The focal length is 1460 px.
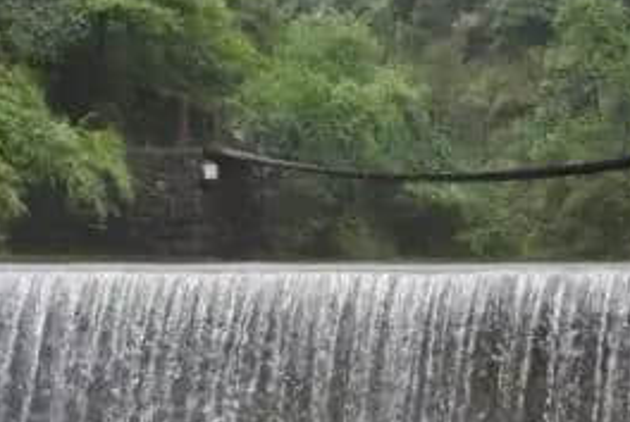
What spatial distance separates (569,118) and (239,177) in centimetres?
659

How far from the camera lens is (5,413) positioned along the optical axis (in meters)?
11.2

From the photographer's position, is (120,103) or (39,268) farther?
(120,103)

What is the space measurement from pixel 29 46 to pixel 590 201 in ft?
25.5

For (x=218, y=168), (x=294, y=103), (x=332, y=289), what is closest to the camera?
(x=332, y=289)

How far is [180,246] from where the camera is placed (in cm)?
1895

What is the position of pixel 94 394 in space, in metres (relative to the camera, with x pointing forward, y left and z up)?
(11.16, 1.66, -1.39)

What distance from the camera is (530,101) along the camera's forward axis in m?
28.7

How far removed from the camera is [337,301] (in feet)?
35.5

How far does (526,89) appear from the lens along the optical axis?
96.8ft

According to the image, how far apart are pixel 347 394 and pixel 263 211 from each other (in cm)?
1043

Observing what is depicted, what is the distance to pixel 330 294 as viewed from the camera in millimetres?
10841

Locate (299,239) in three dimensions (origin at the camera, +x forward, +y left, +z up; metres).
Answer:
(21.47, 0.22, -0.42)

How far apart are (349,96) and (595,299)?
45.6 ft

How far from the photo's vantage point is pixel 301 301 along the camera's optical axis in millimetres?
10901

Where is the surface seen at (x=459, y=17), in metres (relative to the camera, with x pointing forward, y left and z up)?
(33.67, -3.36, 4.50)

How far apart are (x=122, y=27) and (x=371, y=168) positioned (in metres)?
6.20

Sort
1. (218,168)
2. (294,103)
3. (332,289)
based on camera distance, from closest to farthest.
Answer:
(332,289)
(218,168)
(294,103)

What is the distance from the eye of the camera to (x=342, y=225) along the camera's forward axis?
22147 millimetres

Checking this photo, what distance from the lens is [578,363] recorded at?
10016 mm

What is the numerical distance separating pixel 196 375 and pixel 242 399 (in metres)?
0.40

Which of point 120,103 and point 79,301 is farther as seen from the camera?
point 120,103

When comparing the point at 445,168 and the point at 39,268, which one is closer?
the point at 39,268
